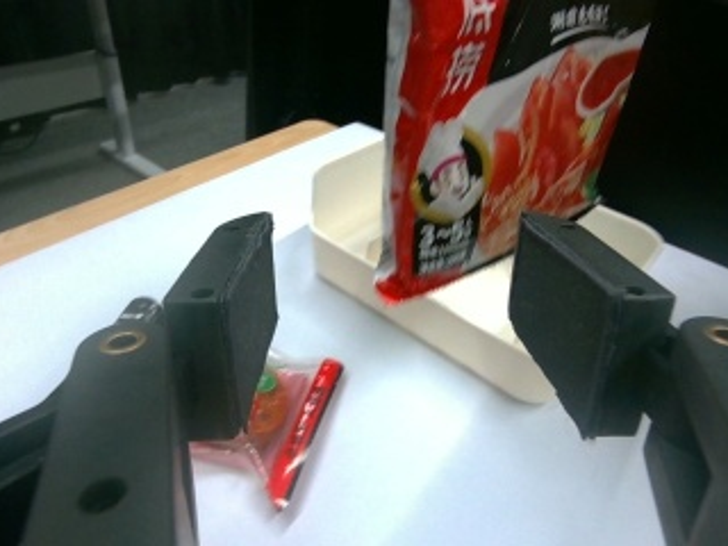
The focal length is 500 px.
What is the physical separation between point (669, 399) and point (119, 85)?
76.60 inches

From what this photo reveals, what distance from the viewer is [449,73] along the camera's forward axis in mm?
187

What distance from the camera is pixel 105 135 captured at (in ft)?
6.652

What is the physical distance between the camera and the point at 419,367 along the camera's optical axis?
352 mm

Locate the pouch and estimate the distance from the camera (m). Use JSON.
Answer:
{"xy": [501, 137], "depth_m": 0.221}

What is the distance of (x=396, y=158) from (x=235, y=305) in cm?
13.7

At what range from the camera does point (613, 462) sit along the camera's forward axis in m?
0.307

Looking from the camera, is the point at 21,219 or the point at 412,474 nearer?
the point at 412,474

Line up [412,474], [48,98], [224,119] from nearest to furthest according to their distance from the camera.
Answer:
[412,474] → [48,98] → [224,119]

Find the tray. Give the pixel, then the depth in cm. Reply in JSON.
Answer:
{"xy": [356, 210], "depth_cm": 44.4}

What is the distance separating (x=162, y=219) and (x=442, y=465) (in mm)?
333

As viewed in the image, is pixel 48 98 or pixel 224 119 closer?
pixel 48 98

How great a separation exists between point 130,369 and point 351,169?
0.365m

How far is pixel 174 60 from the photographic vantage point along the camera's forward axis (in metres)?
2.336

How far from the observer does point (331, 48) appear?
57.63 inches

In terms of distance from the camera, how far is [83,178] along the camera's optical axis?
1.757 metres

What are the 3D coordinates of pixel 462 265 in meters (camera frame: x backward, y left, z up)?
(-0.254, -0.051, 0.004)

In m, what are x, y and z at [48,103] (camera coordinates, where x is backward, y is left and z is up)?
(-1.602, 1.030, 0.554)

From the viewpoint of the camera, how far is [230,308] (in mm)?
79
